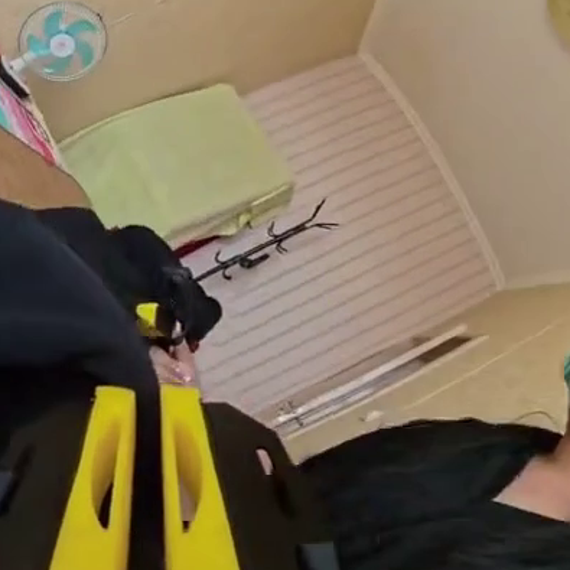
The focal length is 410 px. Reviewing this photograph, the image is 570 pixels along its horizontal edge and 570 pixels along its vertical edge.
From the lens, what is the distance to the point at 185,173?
2.41 meters

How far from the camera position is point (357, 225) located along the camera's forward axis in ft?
9.71

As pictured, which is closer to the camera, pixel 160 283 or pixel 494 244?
pixel 160 283

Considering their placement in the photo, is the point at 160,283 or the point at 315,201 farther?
the point at 315,201

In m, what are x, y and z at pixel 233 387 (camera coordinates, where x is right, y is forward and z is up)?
(-0.336, 2.676, -0.680)

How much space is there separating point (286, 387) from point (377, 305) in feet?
2.80

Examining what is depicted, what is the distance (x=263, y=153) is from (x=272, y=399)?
1585mm

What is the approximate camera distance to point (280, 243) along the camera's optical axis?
2.69 metres

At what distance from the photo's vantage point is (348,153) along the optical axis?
119.44 inches

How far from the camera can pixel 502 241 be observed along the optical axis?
2899 mm

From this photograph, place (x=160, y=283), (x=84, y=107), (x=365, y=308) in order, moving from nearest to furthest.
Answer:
(x=160, y=283)
(x=84, y=107)
(x=365, y=308)

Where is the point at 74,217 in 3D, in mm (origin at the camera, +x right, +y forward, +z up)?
(-436, 805, 165)

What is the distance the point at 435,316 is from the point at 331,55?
6.716 ft

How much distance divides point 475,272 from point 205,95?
221.9 cm

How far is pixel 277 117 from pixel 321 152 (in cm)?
39.2

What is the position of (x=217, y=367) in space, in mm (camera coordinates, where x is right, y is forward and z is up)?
(-442, 2664, -542)

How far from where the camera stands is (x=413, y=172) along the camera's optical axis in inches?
121.97

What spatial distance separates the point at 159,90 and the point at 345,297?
1.79 m

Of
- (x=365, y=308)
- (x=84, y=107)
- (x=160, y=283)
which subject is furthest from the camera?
(x=365, y=308)

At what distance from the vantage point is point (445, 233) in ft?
10.05

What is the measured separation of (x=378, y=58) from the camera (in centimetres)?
307.2

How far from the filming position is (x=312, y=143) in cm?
299.8
